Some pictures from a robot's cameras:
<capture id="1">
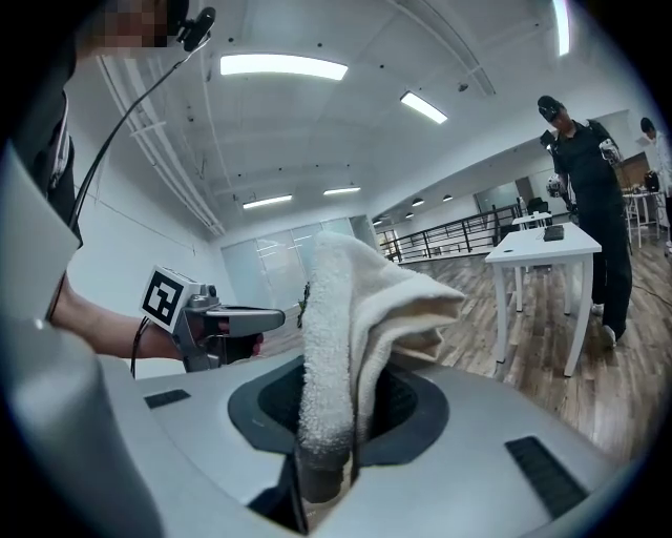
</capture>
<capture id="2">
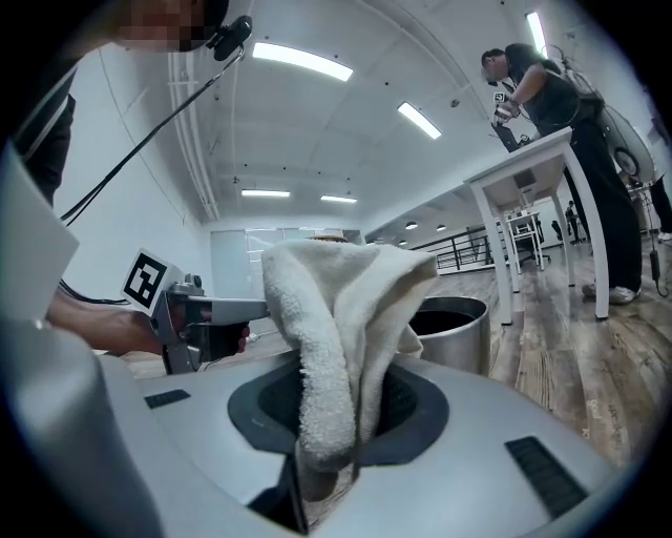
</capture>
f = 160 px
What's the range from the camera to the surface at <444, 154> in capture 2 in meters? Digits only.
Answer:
3.15
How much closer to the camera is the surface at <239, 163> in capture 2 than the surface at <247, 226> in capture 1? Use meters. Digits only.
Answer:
1.03
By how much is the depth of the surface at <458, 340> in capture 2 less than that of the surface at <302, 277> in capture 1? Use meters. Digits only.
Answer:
4.79
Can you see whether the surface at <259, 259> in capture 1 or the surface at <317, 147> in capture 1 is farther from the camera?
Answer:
surface at <259, 259> in capture 1
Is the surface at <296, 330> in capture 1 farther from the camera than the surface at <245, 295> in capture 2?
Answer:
no
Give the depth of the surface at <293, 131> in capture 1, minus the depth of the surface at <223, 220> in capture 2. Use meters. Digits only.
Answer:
-1.40
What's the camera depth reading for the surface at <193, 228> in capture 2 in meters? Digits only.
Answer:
3.00
